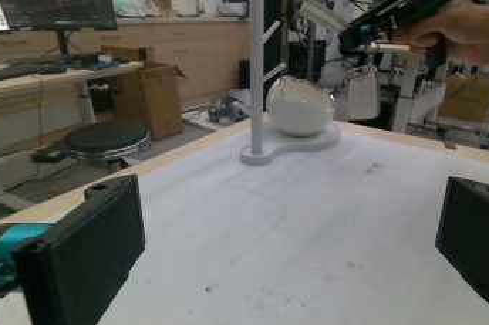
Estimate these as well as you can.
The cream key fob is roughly 3.9 cm across.
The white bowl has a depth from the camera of 55.2 cm.
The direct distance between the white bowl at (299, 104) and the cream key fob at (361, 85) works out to 17.7 cm.
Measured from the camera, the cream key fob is 38.5 cm away.
